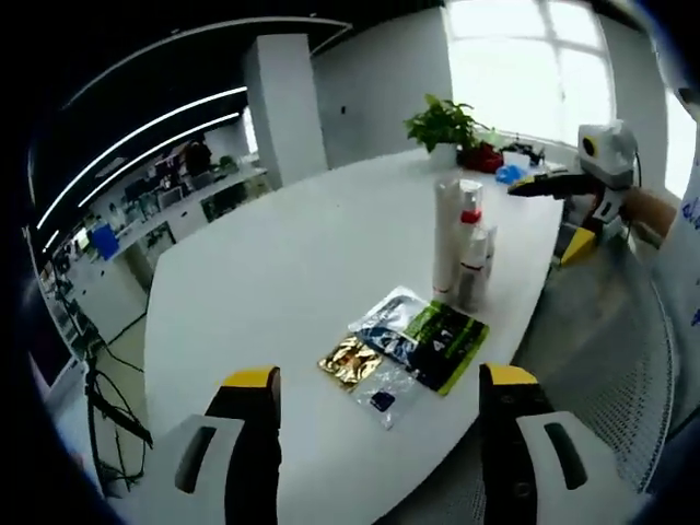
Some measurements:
Question: quick q: point (x=237, y=318) under 0.72 meters from the cam?
Answer: yes

Question: what is distance of point (x=295, y=277) to the camera
(Unit: m) Leave out the unit.
Answer: 0.437

Question: Let me know the depth of point (x=515, y=395). (Unit: m) Leave out the unit.
Answer: 0.073

Question: the depth at point (x=343, y=163), in m? Leave out the unit.
Answer: 3.239

Question: Of point (x=488, y=253) and point (x=458, y=127), which one is farther from the camera?
Answer: point (x=458, y=127)

